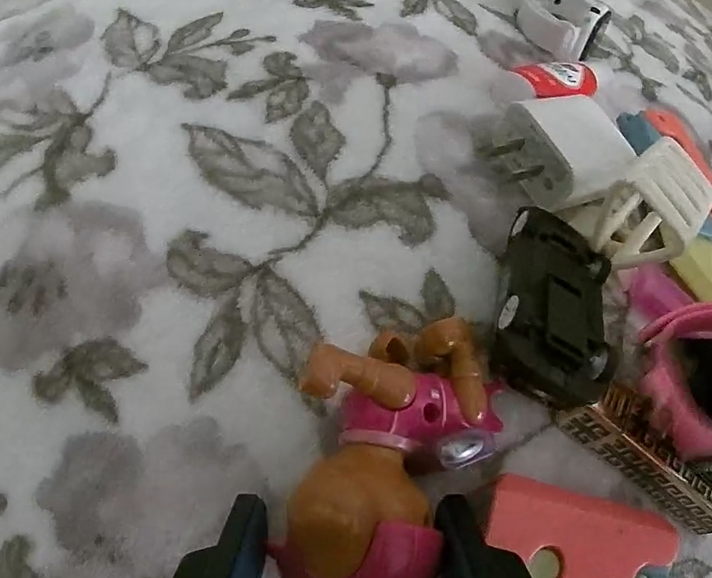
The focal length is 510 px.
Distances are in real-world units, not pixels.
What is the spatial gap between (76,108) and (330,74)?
100 millimetres

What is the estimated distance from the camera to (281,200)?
16.2cm

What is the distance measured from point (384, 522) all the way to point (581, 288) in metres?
0.093

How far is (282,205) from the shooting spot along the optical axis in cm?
16.1

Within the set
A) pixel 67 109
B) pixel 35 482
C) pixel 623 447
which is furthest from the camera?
pixel 67 109

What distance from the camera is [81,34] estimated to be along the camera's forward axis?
0.611 feet

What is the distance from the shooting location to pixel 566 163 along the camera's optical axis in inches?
6.39

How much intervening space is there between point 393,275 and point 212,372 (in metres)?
0.062

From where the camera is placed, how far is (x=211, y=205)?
15.6cm

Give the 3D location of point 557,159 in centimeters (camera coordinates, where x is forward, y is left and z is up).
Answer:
(16.5, -7.0, 4.8)

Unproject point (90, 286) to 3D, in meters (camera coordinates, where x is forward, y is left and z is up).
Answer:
(0.137, 0.079, 0.003)

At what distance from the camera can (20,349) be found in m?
0.125

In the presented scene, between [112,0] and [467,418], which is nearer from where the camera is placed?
[467,418]

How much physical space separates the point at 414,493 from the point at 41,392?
4.14 inches

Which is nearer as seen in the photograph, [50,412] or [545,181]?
[50,412]

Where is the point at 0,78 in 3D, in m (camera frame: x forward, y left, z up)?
(0.169, 0.153, 0.102)

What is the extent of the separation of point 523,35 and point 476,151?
0.349 ft

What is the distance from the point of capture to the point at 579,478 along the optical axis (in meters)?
0.140

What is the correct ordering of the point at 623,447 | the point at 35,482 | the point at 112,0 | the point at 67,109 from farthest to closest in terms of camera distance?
the point at 112,0
the point at 67,109
the point at 623,447
the point at 35,482

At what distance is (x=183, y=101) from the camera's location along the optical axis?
0.175 meters

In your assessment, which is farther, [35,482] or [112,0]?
[112,0]

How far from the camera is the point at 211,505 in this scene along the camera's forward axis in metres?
0.118

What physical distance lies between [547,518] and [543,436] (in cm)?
3.5
